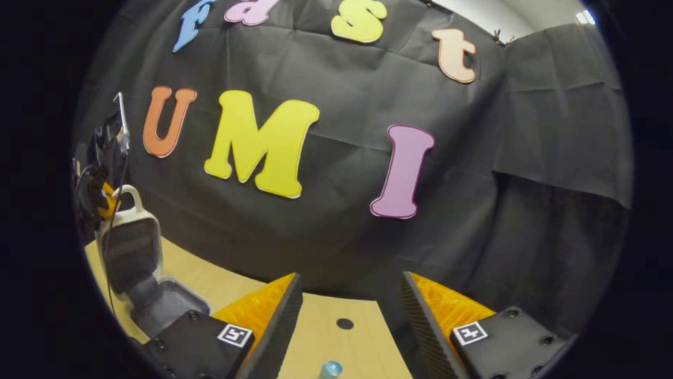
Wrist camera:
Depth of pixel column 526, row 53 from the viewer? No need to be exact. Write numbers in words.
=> Sixty-two centimetres
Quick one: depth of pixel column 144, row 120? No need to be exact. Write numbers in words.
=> Sixty-five centimetres
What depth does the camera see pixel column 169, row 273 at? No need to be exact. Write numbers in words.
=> Sixty-four centimetres
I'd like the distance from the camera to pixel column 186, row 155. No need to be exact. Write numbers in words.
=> Sixty-eight centimetres
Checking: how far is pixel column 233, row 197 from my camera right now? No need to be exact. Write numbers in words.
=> Seventy-one centimetres
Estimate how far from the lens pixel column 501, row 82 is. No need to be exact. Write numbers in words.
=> Seventy-four centimetres
